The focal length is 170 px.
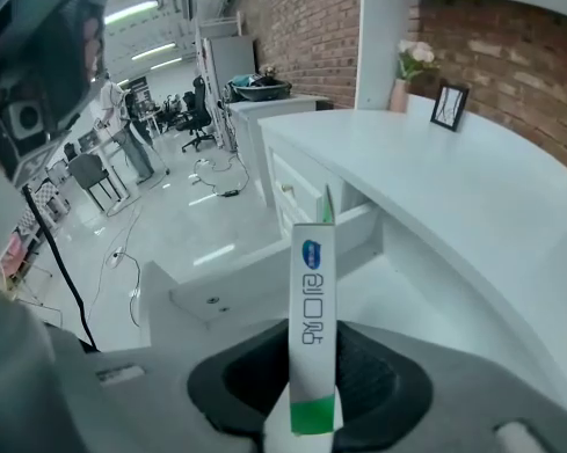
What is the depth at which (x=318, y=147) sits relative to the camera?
28.5cm

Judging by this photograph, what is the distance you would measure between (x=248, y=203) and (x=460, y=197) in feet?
4.848

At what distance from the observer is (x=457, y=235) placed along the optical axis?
0.120m

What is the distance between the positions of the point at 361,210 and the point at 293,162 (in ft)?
0.664

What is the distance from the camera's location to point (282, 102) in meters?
0.956

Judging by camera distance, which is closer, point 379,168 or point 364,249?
point 379,168

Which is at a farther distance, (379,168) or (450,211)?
(379,168)

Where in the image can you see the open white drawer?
[227,282]

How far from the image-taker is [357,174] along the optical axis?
0.689ft

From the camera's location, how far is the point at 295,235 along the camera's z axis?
9.7cm

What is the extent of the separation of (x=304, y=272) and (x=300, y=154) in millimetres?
296

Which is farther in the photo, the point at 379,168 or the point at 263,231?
the point at 263,231

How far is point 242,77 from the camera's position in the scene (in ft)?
3.544

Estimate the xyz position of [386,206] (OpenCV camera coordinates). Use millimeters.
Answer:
(115, -23, 176)

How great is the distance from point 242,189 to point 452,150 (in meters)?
1.632

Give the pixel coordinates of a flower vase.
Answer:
(409, 64)

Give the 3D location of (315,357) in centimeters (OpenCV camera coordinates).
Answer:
(1.5, 6.8, 7.7)

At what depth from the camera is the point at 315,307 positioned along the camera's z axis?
0.085 metres

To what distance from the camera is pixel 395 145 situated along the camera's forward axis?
28.3 centimetres
